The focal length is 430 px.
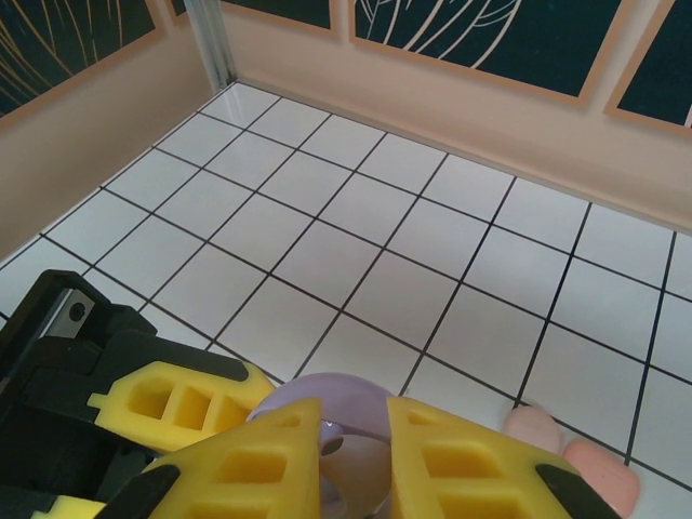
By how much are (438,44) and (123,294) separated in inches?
19.66

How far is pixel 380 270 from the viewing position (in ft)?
1.652

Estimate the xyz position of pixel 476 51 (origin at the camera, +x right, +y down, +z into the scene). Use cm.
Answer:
(16.3, -26.5, 52.8)

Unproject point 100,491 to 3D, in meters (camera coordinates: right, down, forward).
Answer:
(-0.073, 0.067, 0.125)

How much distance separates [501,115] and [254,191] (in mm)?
349

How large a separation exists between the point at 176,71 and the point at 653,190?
0.734 m

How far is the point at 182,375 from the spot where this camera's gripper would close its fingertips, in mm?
51

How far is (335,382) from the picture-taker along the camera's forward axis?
0.104 metres

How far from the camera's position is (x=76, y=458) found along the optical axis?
0.395 feet

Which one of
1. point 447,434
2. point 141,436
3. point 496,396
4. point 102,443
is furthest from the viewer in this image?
point 496,396

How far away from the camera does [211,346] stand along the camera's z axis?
455 mm

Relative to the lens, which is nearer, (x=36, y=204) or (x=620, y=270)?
(x=620, y=270)

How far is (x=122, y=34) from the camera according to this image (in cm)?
61.4

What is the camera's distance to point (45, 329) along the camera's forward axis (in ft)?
0.409

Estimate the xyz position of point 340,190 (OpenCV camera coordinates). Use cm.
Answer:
(-0.8, -10.0, 58.3)

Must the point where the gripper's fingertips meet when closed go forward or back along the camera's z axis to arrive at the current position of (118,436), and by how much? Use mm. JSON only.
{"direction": "forward", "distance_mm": 18}

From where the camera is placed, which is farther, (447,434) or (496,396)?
(496,396)

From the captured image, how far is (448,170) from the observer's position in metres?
0.598

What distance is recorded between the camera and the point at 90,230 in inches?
21.99

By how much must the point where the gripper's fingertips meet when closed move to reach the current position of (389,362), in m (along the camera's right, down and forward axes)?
(0.043, 0.066, 0.343)

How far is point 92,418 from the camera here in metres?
0.106

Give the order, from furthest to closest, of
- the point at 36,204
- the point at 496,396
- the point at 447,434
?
1. the point at 36,204
2. the point at 496,396
3. the point at 447,434

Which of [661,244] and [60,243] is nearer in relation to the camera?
[661,244]

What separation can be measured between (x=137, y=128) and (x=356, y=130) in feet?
1.167

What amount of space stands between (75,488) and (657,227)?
2.049 feet

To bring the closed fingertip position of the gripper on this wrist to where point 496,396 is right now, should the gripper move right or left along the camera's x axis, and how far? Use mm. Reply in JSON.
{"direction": "right", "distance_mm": 144}

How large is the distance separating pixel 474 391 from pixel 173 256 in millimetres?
381
